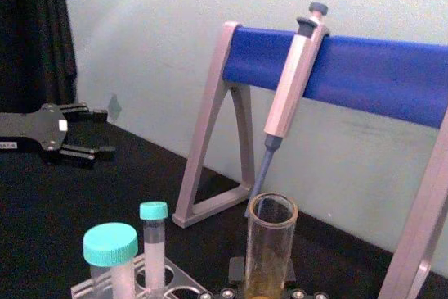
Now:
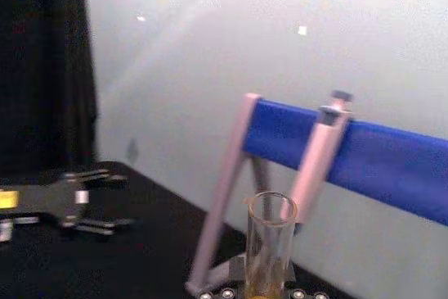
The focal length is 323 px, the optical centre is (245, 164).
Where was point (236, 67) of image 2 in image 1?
[216, 7]
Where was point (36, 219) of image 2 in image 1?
[15, 145]
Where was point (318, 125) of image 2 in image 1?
[296, 37]
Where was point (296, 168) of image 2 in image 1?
[275, 87]
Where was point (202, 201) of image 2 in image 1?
[185, 148]
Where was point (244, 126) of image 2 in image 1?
[224, 54]
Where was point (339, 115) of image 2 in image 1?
[316, 26]
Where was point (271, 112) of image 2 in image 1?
[249, 38]
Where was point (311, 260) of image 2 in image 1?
[294, 196]
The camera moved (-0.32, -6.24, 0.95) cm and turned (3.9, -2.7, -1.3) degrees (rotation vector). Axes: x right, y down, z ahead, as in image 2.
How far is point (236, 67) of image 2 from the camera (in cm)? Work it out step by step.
Match in image 1: (216, 7)
Lens distortion: small
With the camera's turn undone = (216, 7) rotated by (-3.9, 2.7, 1.3) degrees = (235, 33)
Disparity in y = 33 - 67 = -34 px
Pixels from centre = 33 - 164 = -131 px
Depth = (focal length × move down - pixels from centre × move ahead) / disparity = (323 × (-6.24) - (-131) × 0.95) / (-34) = (-2015.52 - (-124.45)) / (-34) = -1891.07 / (-34) = 55.6 cm
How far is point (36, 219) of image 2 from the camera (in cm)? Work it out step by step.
Match in image 1: (15, 145)
Lens distortion: small
With the camera's turn undone = (15, 145) rotated by (-3.9, 2.7, 1.3) degrees = (38, 162)
Disparity in y = 162 - 219 = -57 px
Pixels from centre = 162 - 164 = -2 px
Depth = (focal length × move down - pixels from centre × move ahead) / disparity = (323 × (-6.24) - (-2) × 0.95) / (-57) = (-2015.52 - (-1.9)) / (-57) = -2013.62 / (-57) = 35.3 cm
